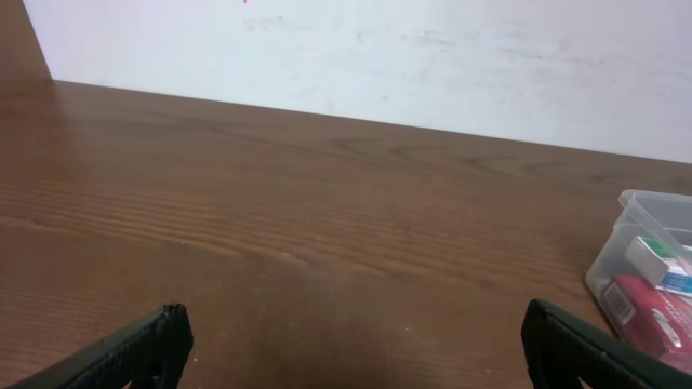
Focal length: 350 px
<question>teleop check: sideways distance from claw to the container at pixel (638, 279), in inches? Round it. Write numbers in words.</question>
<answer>ten inches to the right</answer>
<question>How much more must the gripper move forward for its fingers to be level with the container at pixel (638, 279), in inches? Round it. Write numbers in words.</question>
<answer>six inches</answer>
